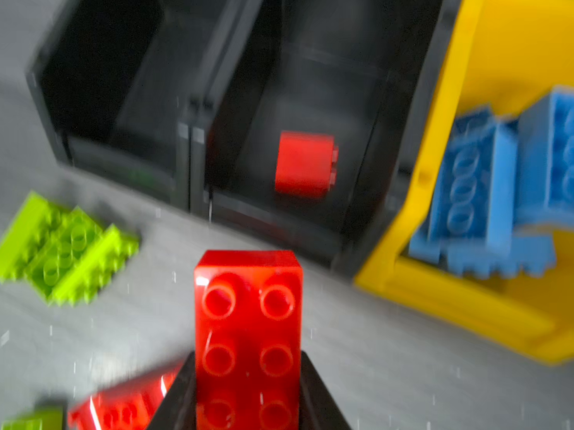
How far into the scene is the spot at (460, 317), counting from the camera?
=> 16.8 cm
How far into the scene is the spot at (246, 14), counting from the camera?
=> 15.3 cm
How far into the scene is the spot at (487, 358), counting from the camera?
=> 20.1 cm
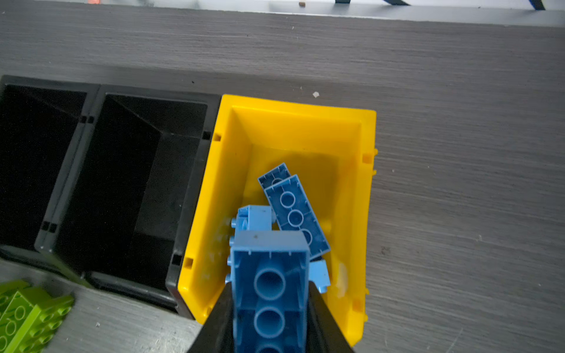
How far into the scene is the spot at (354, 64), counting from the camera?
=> 24.8 cm
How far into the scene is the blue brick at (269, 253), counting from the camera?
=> 8.0 cm
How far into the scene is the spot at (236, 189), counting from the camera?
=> 19.5 cm
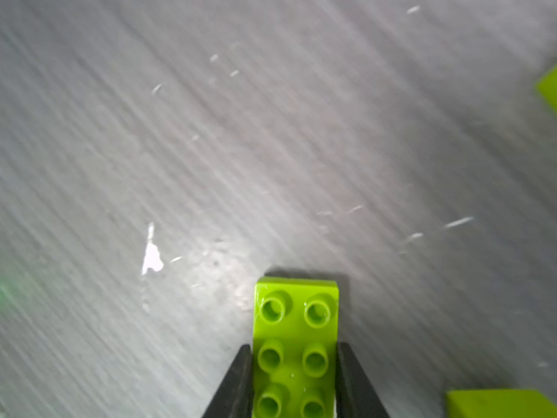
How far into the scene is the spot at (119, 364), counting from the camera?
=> 11.4 cm
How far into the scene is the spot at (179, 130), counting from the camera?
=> 11.1 cm
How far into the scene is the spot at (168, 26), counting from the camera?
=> 11.3 cm
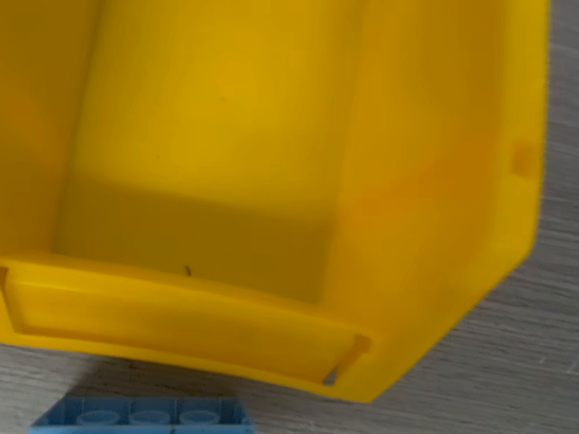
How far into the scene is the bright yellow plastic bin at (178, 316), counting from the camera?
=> 9.3 cm
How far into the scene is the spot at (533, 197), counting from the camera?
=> 8.1 cm
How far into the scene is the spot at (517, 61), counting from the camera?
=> 8.6 cm
